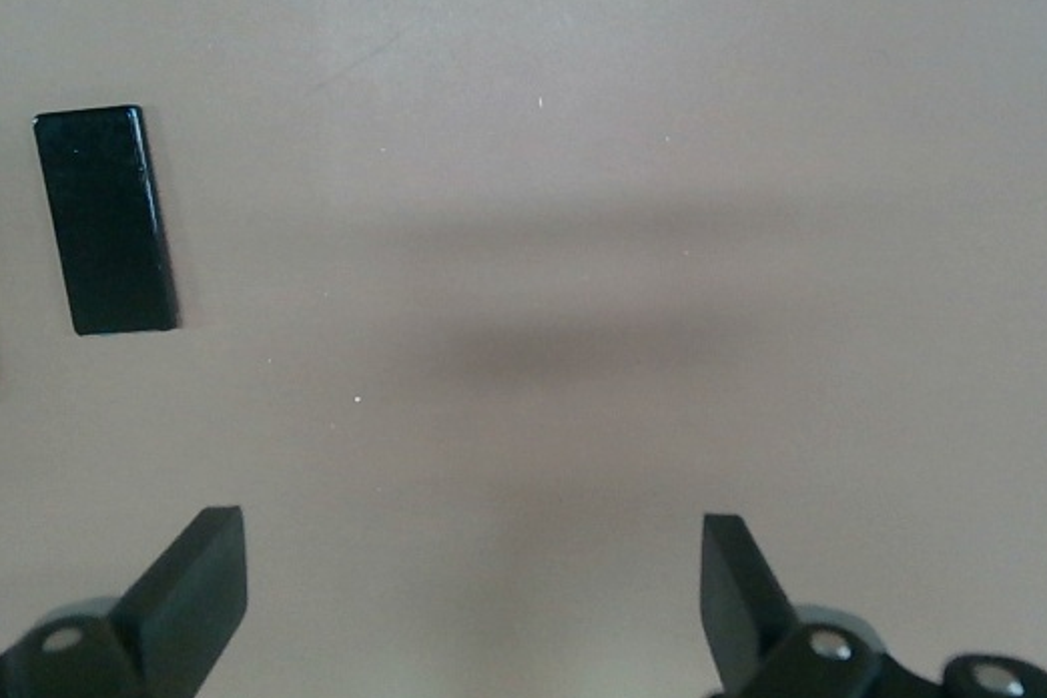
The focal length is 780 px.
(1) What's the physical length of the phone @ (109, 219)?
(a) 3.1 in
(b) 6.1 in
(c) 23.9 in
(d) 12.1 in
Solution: b
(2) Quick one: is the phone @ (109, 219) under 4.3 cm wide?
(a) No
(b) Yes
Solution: a
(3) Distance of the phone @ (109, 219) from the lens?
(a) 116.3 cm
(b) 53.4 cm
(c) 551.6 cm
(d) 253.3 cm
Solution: b
